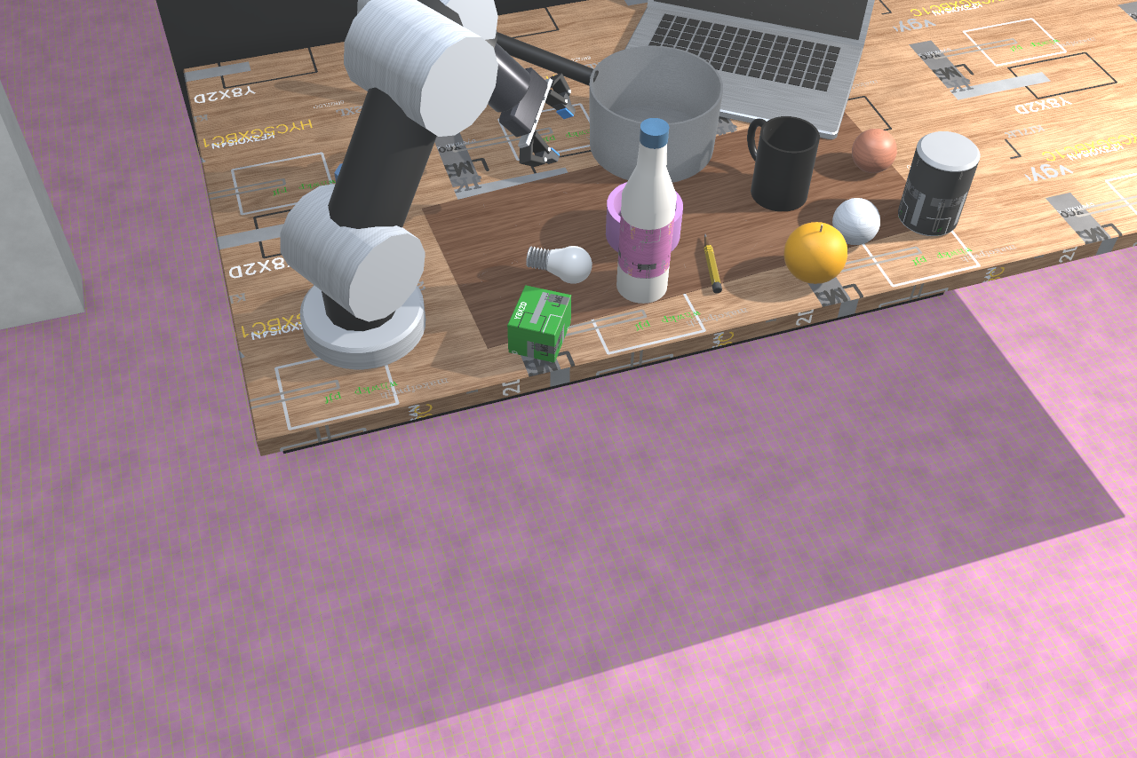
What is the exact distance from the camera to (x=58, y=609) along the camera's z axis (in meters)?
2.127

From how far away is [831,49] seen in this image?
171.0 cm

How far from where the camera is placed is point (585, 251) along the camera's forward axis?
4.568ft

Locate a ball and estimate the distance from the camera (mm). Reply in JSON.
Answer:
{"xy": [856, 221], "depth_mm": 1418}

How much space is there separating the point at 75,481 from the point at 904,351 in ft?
5.631

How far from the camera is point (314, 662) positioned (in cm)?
206.5

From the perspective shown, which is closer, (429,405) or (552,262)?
(429,405)

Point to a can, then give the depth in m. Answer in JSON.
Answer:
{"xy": [938, 183], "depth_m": 1.406}

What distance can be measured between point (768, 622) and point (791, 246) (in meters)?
0.954

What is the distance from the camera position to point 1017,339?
258.5 cm

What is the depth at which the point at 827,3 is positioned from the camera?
1.698 meters

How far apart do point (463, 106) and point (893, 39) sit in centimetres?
84.2

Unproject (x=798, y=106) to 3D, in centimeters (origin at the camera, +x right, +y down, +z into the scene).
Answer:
(31.3, -37.3, 162.3)

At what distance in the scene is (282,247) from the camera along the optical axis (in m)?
1.266

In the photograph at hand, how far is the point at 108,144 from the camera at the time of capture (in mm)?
2988

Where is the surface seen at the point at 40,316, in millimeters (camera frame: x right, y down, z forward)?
(-1141, -135, 2572)

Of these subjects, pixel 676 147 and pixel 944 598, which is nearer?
pixel 676 147

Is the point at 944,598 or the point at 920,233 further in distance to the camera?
the point at 944,598

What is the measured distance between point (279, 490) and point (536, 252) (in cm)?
110.6
